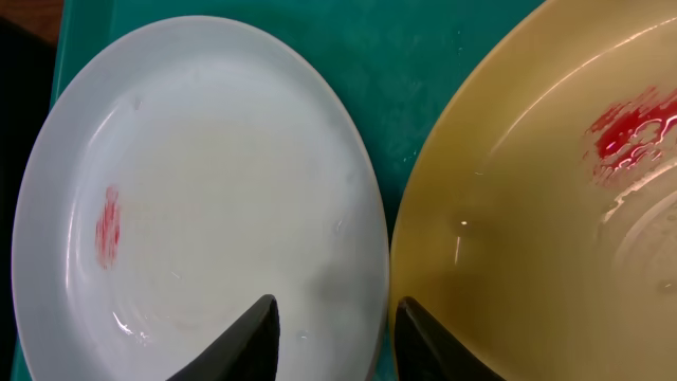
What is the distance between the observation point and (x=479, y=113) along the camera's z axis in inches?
3.69

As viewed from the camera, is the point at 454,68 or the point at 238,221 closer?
the point at 454,68

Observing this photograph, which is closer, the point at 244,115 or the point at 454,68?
the point at 454,68

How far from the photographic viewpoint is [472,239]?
9.7 cm

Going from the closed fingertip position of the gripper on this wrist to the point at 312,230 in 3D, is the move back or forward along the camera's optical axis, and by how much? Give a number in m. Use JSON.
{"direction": "forward", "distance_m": 0.033}

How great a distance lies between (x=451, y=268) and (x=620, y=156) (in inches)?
2.00

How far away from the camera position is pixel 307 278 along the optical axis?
0.421 feet

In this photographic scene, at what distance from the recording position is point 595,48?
86 mm

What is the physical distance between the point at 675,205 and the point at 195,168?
0.524 feet

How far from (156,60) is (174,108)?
22mm

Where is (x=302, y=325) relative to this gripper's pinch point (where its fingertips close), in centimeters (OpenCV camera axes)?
(-1.2, 1.6, 3.3)

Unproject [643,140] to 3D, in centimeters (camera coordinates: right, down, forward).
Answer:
(7.6, -1.2, 8.3)

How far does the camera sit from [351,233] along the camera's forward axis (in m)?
0.121

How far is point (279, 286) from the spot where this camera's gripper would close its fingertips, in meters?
0.043

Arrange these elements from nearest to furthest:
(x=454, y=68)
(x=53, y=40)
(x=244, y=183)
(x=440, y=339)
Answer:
(x=440, y=339) < (x=454, y=68) < (x=244, y=183) < (x=53, y=40)

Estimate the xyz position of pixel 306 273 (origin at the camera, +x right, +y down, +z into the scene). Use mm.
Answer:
(-11, 32, 129)

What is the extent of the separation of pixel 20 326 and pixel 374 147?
0.600 feet

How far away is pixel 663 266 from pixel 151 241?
0.181 metres

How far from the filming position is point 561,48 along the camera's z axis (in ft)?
0.284

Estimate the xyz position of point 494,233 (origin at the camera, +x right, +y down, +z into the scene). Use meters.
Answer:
(0.044, 0.012, 0.095)

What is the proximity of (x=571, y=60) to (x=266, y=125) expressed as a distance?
0.336 feet

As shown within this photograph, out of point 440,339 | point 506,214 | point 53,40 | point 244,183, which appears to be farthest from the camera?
point 53,40

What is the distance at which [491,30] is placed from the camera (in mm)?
115

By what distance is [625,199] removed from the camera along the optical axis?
8.4 cm

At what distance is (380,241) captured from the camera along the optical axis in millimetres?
115

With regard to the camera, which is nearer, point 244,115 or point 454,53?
point 454,53

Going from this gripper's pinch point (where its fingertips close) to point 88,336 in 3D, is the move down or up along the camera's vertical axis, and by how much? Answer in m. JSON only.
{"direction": "down", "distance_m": 0.037}
